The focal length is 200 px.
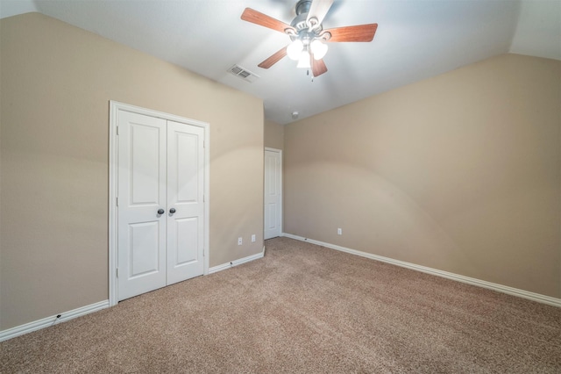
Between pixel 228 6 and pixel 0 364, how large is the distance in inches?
125

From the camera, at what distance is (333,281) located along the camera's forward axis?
8.55ft

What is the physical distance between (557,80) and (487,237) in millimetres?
1815

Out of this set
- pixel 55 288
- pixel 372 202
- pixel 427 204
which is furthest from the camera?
pixel 372 202

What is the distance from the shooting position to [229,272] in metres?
2.85

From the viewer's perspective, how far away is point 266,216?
15.1ft

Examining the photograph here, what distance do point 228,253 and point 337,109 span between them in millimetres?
3307

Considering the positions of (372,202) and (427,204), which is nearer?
(427,204)

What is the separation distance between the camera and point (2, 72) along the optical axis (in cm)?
158

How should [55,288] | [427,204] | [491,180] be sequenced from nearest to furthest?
[55,288], [491,180], [427,204]

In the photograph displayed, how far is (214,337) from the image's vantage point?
164cm

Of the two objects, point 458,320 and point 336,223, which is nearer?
point 458,320

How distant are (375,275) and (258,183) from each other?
2.27 metres

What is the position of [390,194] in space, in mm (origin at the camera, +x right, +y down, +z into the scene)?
(1797, 122, 3203)

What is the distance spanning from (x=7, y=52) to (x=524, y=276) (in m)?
5.45

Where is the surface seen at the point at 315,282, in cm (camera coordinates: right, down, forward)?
(45, 125, 258)

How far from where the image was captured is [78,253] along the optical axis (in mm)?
1885

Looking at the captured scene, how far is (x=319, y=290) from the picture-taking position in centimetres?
239

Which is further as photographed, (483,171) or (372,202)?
(372,202)

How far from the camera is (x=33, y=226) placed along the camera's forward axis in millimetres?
1694

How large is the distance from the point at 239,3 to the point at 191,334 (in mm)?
2837

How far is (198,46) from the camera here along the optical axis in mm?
2146

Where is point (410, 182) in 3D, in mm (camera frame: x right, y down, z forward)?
(1996, -74, 3008)
